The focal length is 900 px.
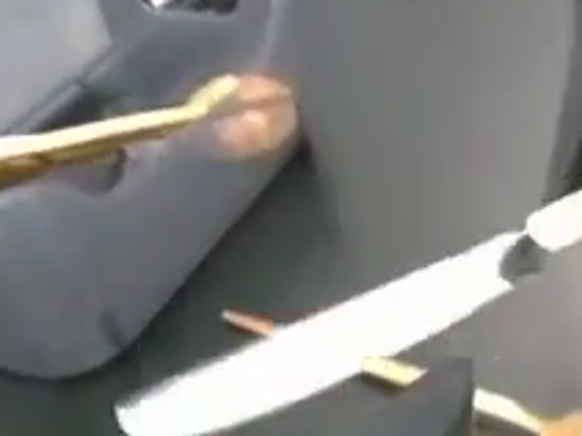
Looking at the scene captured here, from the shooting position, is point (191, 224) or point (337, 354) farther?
point (191, 224)

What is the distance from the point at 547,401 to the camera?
27.7cm

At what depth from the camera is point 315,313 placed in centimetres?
33.9

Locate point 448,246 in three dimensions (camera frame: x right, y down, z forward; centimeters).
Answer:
(6.2, 1.1, 35.1)

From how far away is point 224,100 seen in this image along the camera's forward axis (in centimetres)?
36.9

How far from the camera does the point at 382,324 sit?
0.18m

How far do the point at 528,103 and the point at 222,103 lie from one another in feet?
0.49

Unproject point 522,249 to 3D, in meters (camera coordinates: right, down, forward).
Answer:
(0.055, 0.007, 0.208)

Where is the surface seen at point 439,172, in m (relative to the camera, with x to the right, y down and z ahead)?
(0.066, -0.020, 0.393)

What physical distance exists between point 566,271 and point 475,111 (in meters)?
0.13

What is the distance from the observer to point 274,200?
15.97 inches

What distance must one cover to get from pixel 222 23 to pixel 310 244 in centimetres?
13.0

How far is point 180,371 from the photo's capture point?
0.33m

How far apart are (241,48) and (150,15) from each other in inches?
2.26

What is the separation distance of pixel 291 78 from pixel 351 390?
0.543 feet

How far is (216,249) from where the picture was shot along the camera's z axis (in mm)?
385

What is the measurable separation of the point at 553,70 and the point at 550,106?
0.04m

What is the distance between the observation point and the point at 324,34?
532 millimetres

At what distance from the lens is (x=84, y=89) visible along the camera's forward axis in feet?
1.60
